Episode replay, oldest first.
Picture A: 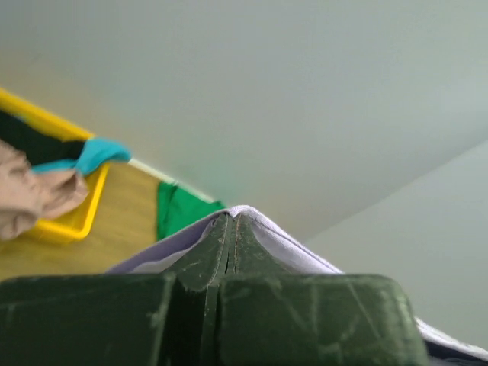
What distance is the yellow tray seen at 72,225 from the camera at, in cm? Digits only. 55.4
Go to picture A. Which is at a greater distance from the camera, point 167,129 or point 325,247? point 325,247
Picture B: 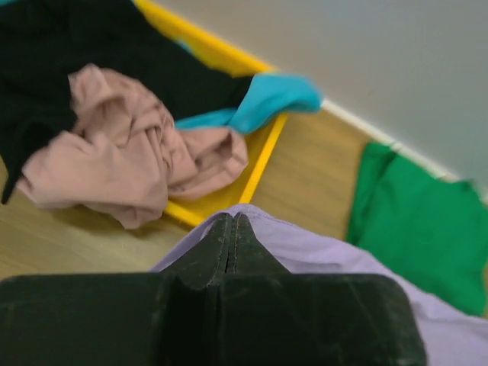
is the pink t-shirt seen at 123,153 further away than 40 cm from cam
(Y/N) N
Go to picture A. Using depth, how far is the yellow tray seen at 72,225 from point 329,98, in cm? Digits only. 59.8
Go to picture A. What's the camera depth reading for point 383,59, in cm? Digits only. 61.8
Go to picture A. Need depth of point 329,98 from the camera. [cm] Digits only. 68.1
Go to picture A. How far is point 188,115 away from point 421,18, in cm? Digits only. 50.7
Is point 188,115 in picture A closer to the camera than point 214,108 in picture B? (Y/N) N
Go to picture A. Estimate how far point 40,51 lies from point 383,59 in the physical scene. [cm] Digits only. 67.8
